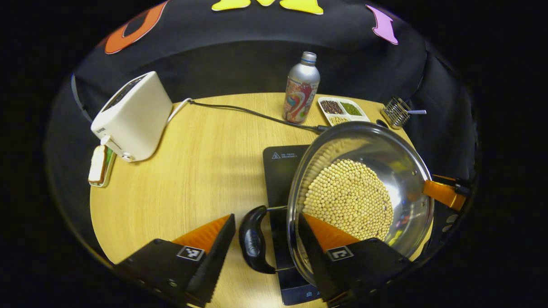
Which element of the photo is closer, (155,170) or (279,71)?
(155,170)

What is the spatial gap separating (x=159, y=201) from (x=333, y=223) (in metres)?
0.30

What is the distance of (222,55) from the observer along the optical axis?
1.004 feet

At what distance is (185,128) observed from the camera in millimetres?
299

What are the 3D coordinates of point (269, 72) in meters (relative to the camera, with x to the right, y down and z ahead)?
(-0.013, -0.279, 0.372)

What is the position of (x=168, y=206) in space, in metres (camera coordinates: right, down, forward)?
(-0.191, 0.108, 0.197)

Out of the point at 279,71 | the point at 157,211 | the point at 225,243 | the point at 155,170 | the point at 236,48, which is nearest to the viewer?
the point at 225,243

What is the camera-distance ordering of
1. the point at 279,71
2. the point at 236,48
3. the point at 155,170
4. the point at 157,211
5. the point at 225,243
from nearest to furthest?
the point at 225,243 < the point at 157,211 < the point at 155,170 < the point at 236,48 < the point at 279,71

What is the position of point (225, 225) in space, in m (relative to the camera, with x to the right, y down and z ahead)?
(-0.045, 0.076, 0.115)

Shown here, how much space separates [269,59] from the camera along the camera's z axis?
341 mm

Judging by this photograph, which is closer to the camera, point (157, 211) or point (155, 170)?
point (157, 211)

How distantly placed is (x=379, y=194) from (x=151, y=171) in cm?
44.4

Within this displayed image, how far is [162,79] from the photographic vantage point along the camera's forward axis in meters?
0.29

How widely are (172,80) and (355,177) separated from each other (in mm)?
551

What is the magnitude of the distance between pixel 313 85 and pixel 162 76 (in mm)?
446

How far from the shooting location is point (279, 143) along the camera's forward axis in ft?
0.95

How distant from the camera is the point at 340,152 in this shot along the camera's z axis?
0.20 m

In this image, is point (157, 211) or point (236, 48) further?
point (236, 48)

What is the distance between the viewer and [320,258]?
7.0cm

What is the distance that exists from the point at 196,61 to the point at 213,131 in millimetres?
270

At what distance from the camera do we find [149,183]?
21.5 cm

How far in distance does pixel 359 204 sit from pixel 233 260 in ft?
0.70

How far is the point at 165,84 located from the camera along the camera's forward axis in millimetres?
314
